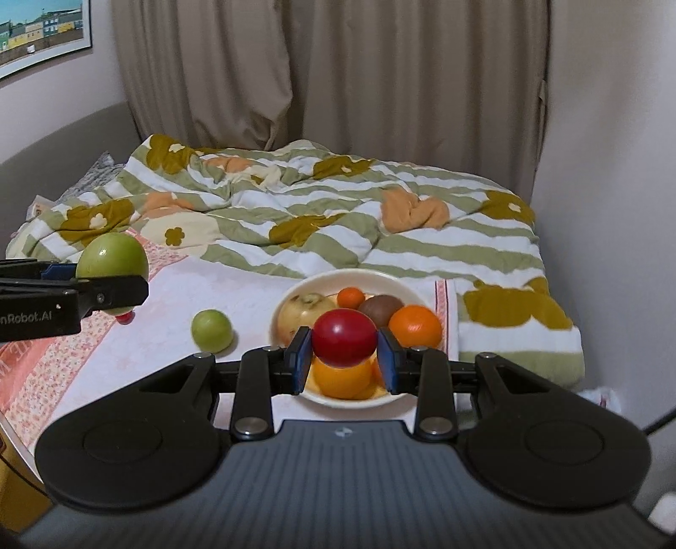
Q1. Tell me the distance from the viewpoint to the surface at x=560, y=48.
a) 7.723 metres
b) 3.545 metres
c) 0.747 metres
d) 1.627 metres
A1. c

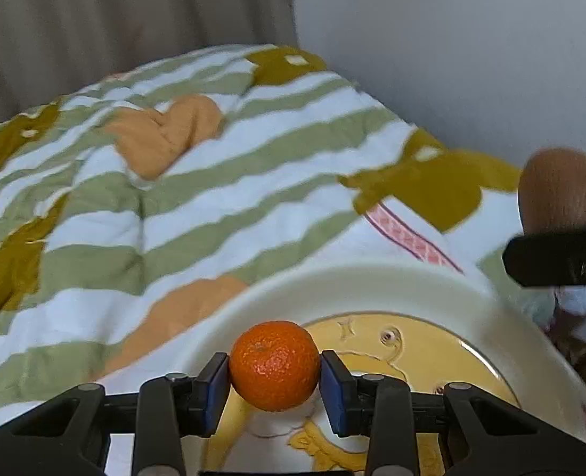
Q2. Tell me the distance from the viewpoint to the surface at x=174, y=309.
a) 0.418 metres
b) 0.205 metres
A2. a

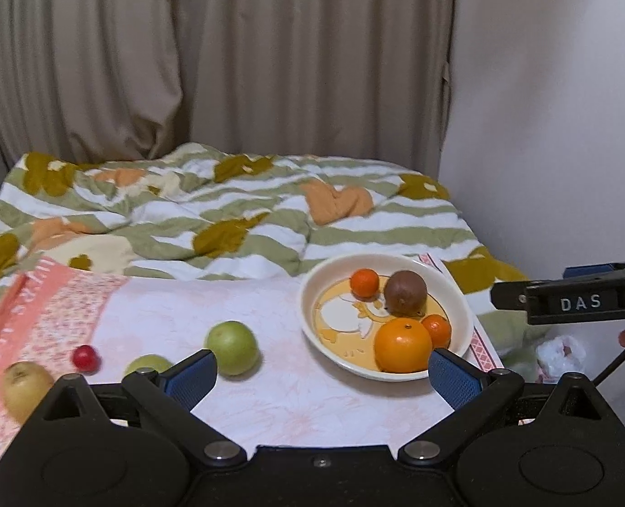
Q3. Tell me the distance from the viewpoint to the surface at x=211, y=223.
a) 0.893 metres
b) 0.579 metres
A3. a

